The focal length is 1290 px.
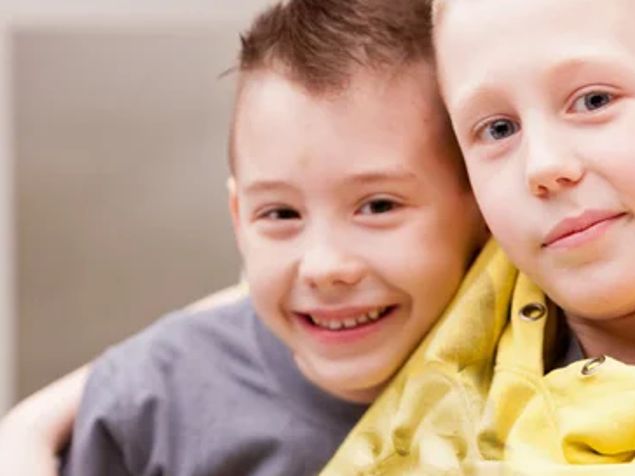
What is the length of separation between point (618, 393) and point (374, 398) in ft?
1.00

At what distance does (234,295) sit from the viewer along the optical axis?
4.45 ft

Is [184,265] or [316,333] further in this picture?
[184,265]

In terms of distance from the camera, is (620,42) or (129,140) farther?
(129,140)

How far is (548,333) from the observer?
0.98 m

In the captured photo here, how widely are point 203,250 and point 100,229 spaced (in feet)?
0.69

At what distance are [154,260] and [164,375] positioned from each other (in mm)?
1444

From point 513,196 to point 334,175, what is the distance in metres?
0.17

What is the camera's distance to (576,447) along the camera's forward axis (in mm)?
844

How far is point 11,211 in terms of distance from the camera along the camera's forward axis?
242 cm

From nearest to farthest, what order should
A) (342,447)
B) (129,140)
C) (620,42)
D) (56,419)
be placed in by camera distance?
(620,42), (342,447), (56,419), (129,140)

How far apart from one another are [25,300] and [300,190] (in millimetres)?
1635

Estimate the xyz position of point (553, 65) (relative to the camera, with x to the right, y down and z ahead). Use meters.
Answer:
(0.16, -0.11, 0.86)

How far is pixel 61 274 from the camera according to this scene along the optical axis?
2.57m

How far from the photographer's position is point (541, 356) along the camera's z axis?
944 millimetres

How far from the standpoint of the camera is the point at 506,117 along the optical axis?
90 centimetres

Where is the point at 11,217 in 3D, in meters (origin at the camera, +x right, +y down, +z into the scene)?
(-0.57, -0.04, 2.42)

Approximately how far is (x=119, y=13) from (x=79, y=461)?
1471 millimetres

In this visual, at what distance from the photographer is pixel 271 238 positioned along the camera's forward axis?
105 centimetres

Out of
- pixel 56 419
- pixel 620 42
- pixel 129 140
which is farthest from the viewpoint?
pixel 129 140

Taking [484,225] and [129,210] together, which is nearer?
[484,225]

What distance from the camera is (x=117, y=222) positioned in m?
2.57

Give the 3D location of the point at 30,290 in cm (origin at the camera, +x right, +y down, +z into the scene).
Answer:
(-56, 10, 255)
